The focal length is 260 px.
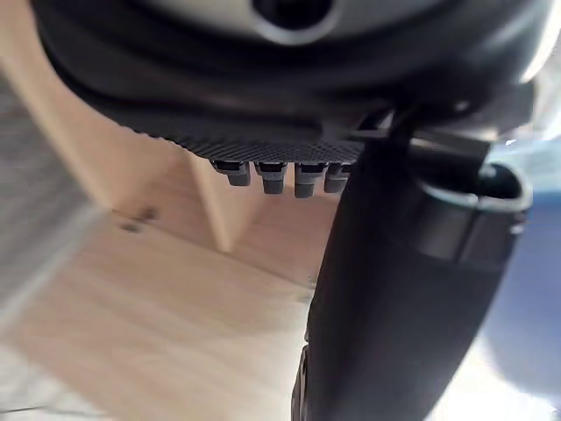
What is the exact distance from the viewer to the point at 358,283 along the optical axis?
51 millimetres

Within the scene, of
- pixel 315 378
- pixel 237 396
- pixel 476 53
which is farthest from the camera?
pixel 237 396

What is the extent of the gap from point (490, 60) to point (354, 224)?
0.032m

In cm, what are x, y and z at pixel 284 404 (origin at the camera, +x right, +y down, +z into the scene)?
(-1.5, 36.0, 52.0)

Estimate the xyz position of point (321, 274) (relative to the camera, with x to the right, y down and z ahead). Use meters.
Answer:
(0.008, 0.013, 0.067)

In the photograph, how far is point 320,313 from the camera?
64 millimetres

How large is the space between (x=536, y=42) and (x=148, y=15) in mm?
53

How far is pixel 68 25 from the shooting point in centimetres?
3.9

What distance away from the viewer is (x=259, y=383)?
1.775 ft

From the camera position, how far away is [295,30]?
3.9 centimetres

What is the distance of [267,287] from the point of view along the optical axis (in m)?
0.638

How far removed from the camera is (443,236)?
41mm

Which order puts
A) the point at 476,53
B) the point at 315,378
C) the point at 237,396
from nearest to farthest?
the point at 476,53 → the point at 315,378 → the point at 237,396

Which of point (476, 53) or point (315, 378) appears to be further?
point (315, 378)

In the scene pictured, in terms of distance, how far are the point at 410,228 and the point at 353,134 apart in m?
0.021

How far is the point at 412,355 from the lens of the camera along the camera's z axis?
0.051 m

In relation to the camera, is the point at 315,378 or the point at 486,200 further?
the point at 315,378

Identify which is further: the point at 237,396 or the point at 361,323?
the point at 237,396

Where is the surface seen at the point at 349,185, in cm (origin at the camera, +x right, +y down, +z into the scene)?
(1.2, -0.8, 5.6)

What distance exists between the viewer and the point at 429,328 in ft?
0.158

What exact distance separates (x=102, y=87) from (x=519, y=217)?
7.1cm

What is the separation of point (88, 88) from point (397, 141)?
57 millimetres
